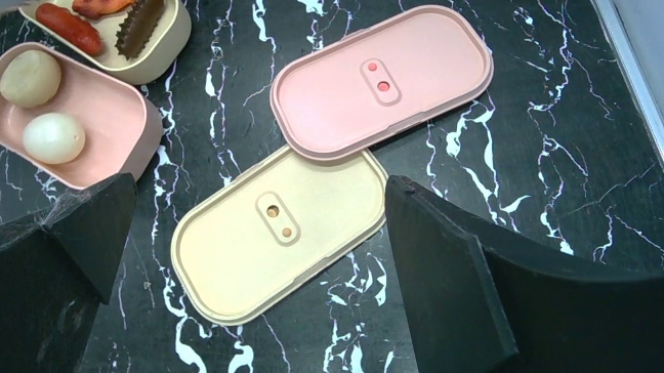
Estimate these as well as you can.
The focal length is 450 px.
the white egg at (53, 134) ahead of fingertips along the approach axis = 17 cm
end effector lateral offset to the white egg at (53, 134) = left: 19 cm
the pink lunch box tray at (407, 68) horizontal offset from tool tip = right: 12 cm
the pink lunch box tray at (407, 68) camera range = 38 cm
